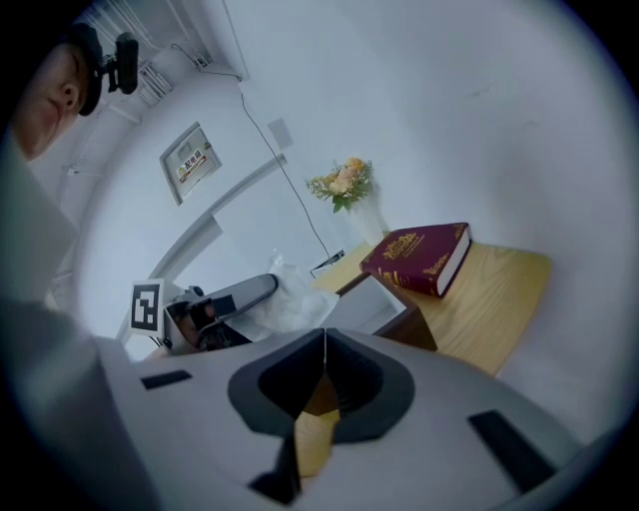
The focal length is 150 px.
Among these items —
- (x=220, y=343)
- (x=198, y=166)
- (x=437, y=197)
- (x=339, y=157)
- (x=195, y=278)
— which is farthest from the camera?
(x=195, y=278)

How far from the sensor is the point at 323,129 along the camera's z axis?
1.538ft

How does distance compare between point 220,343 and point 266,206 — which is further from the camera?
point 266,206

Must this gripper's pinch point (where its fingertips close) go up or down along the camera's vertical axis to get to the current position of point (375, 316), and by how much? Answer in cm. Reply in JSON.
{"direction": "down", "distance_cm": 6.0}

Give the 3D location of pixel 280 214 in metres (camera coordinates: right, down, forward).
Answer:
(-0.292, -0.270, 1.006)

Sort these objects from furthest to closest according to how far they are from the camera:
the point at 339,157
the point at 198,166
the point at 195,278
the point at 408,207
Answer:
the point at 195,278
the point at 198,166
the point at 339,157
the point at 408,207

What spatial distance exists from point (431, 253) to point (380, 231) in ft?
0.981

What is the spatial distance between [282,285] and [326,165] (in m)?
0.688

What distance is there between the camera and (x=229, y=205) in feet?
3.105

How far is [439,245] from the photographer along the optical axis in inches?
9.28

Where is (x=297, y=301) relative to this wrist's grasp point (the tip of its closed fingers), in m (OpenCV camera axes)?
(-0.024, 0.007, 0.072)

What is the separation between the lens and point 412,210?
35.0 centimetres

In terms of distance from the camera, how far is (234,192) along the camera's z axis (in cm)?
93.8

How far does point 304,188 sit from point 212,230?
2.543ft

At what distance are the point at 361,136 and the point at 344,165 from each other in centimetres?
14.0

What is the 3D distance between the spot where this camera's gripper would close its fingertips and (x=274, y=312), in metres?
0.090

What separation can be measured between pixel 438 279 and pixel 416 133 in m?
0.253

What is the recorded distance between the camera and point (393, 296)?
0.167 m

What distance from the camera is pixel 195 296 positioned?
0.162 meters

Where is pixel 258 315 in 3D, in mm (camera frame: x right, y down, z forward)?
(-81, 79, 174)

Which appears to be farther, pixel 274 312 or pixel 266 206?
pixel 266 206

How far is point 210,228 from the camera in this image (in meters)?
1.008

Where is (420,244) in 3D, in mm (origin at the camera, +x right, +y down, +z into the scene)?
(203, -19, 279)

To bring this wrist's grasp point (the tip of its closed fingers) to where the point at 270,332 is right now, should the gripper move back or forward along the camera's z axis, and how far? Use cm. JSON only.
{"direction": "forward", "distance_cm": 6.1}

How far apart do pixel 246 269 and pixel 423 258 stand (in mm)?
1162

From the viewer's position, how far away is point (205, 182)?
0.860m

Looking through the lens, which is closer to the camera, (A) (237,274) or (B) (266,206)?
(B) (266,206)
